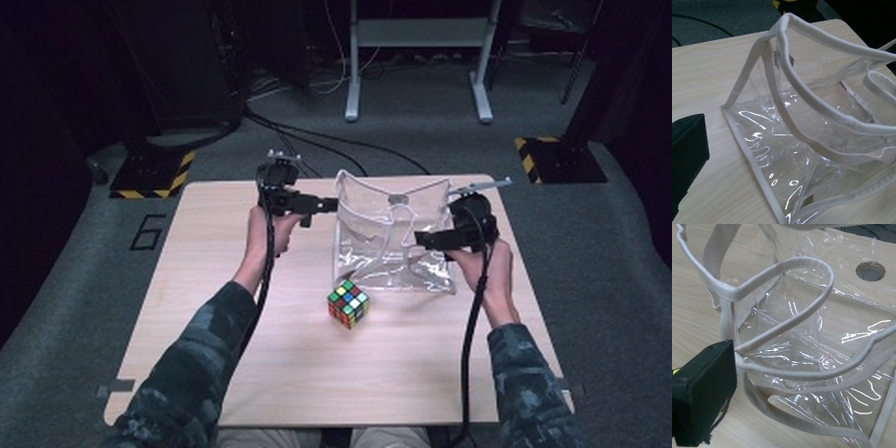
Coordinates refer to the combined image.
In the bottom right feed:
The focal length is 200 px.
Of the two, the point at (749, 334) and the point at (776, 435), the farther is the point at (749, 334).
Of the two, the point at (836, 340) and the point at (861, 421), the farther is the point at (836, 340).
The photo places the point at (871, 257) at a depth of 36 centimetres.
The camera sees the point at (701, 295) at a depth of 39 centimetres.
